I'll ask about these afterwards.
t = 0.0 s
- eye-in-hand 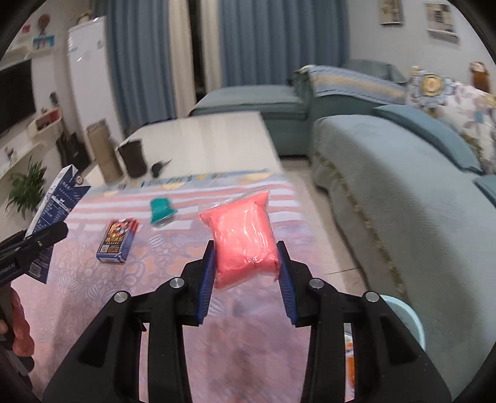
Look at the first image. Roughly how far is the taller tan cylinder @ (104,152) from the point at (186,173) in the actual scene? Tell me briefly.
Roughly 25.1 cm.

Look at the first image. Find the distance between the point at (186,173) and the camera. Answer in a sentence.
The camera is 45.6 cm from the point at (186,173).

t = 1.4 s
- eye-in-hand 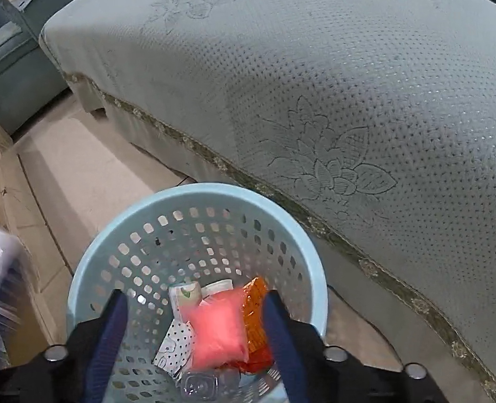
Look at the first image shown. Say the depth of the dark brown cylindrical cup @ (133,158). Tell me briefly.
Close to 43.5 cm.

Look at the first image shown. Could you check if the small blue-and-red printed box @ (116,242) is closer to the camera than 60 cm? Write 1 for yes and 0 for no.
1

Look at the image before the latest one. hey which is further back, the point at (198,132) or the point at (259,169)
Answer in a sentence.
It's the point at (198,132).

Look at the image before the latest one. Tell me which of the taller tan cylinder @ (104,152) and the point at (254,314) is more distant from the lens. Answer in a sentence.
The taller tan cylinder @ (104,152) is further.

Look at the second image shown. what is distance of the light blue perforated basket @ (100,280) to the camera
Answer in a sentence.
It's about 30.6 cm away.

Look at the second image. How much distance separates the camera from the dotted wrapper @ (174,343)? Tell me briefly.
Approximately 36.0 cm.

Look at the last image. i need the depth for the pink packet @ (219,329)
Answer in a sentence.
It's roughly 34.3 cm from the lens.

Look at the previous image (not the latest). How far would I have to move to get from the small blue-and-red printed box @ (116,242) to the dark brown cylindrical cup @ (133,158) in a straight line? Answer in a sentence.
It's about 26.7 cm.

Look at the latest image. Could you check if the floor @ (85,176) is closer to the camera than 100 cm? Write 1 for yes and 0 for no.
1

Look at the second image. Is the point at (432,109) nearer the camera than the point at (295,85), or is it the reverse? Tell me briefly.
The point at (432,109), it seems.

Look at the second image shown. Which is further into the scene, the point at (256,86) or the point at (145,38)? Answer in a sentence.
I'd go with the point at (145,38).

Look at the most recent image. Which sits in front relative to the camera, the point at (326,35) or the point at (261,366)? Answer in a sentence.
Pretty sure it's the point at (326,35).

